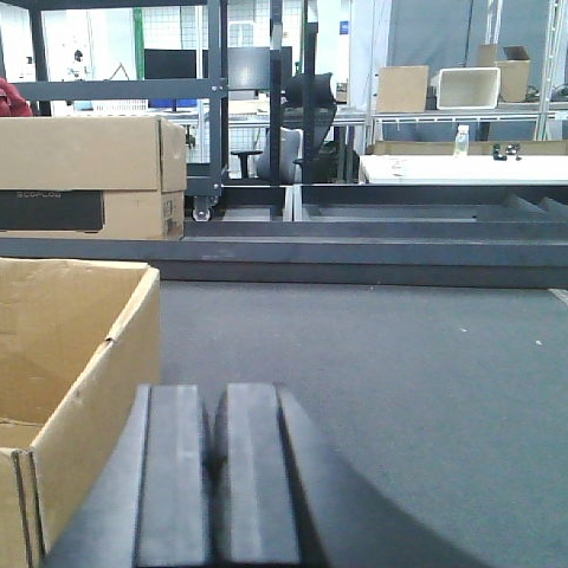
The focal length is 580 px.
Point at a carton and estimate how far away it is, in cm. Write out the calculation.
Pixel: (68, 176)
Edge pixels: (50, 117), (50, 237)
Apparent size = 237 - 117 = 120 px
Real size: about 22.5 cm
Depth = focal length * real size / apparent size = 580 * 22.5 / 120 = 108.8 cm
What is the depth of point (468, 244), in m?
0.98
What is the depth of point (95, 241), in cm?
112.0
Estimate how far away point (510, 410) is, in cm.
66.2
